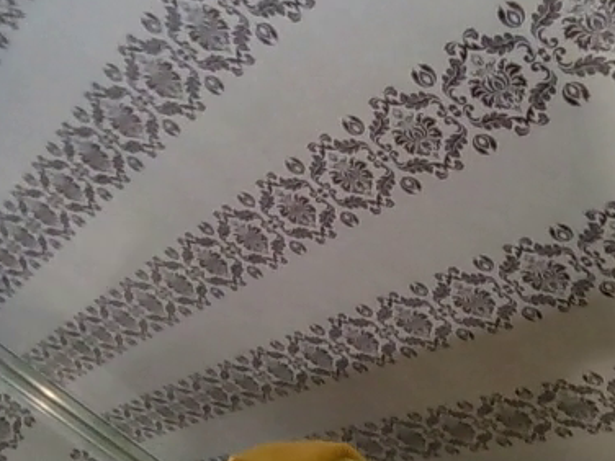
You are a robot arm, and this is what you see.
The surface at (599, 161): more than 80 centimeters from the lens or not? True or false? false
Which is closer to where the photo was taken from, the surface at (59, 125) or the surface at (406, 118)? surface at (406, 118)
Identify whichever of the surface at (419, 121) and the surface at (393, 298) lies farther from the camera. surface at (393, 298)
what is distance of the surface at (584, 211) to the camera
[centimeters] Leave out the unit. 39.2
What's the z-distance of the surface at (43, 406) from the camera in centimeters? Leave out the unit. 85.5
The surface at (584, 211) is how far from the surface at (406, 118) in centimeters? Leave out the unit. 12.1
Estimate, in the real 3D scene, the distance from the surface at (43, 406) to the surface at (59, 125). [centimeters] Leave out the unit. 49.8
